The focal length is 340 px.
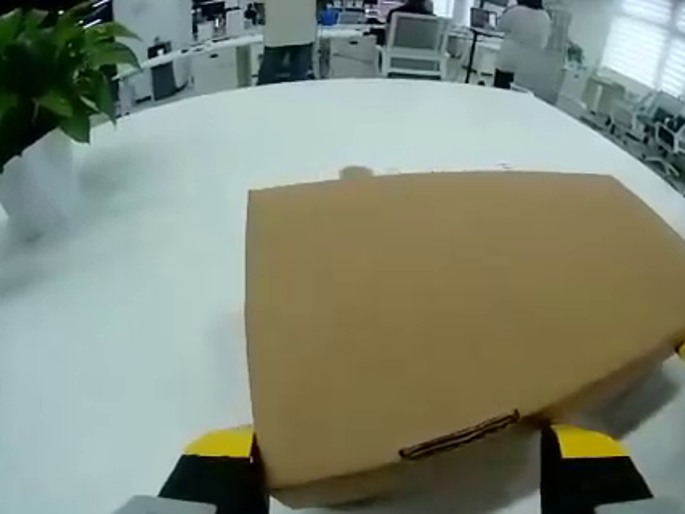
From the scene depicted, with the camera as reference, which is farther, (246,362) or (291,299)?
(246,362)

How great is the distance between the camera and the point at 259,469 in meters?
0.082

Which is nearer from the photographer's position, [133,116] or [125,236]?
[125,236]

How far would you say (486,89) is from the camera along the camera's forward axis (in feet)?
2.821

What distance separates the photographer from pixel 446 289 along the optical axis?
12.1cm

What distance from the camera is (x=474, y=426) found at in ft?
0.274

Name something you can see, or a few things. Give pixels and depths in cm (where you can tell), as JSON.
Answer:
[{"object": "brown cardboard shoe box", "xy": [461, 291], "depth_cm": 12.0}, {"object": "white round table", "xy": [108, 358]}, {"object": "potted green plant", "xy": [21, 100]}]

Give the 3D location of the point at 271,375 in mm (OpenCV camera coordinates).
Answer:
(-23, 36, 101)

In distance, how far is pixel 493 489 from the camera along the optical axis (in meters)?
0.138

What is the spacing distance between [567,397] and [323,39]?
3117 mm

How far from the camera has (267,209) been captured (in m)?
0.164

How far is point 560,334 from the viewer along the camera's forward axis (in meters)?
0.103

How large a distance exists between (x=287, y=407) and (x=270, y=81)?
9.043 feet

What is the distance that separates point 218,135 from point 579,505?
60.3cm

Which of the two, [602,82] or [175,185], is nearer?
[175,185]

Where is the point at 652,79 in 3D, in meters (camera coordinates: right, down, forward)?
(3.860, -2.516, 2.561)

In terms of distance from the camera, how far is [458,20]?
15.339 ft

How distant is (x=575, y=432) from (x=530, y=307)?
0.167ft
